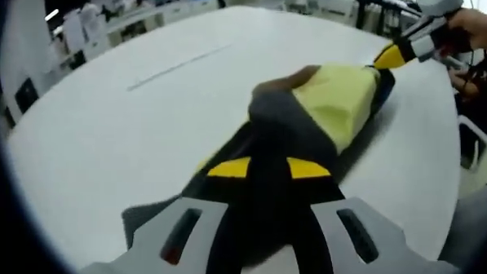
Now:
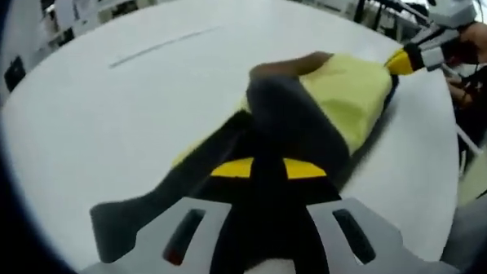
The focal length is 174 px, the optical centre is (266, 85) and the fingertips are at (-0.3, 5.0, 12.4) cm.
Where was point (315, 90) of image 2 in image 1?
[305, 99]
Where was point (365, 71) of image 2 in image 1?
[349, 76]
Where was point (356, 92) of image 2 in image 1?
[341, 96]
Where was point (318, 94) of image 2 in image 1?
[308, 103]
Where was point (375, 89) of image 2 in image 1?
[358, 91]
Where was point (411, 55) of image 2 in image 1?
[401, 47]
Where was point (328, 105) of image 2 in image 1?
[317, 111]
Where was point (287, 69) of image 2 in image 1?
[282, 85]
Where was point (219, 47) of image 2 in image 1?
[227, 67]
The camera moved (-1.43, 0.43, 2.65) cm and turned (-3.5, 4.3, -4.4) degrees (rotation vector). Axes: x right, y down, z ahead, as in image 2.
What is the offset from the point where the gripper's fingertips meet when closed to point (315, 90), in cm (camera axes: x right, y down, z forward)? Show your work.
Match in image 1: (305, 99)
Lens distortion: small
Without the rotation = (305, 99) rotated by (3.5, -4.3, 4.4) degrees = (291, 91)
Parallax in x = 291 - 315 = -24 px
Pixels from centre = 291 - 266 = 25 px
Depth = (focal length * move right - pixels from centre * move ahead) / parallax = (174 * (-1.43) - 25 * 2.65) / (-24) = (-248.82 - 66.25) / (-24) = -315.07 / (-24) = 13.1 cm
Right of the camera = (x - centre x) * depth / focal length = (315 - 266) * 13.1 / 174 = 3.7 cm
Down from the camera = (y - centre y) * depth / focal length = (90 - 85) * 13.1 / 174 = 0.4 cm
From the fingertips = (right, down, depth) - fingertips = (3.7, 0.4, 13.1) - (-0.3, 5.0, 12.4) = (4.0, -4.6, 0.7) cm
Would the fingertips close on that exact spot? no
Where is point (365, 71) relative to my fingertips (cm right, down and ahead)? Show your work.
Match in image 1: (349, 76)
Lens distortion: too large to triangulate
Depth by eye ~ 15.1 cm
Right of the camera ~ 9.8 cm
Down from the camera ~ -1.4 cm
From the fingertips = (right, down, depth) - fingertips = (9.8, -1.4, 15.1) - (-0.3, 5.0, 12.4) = (10.1, -6.4, 2.7) cm
Would the fingertips close on that exact spot? no
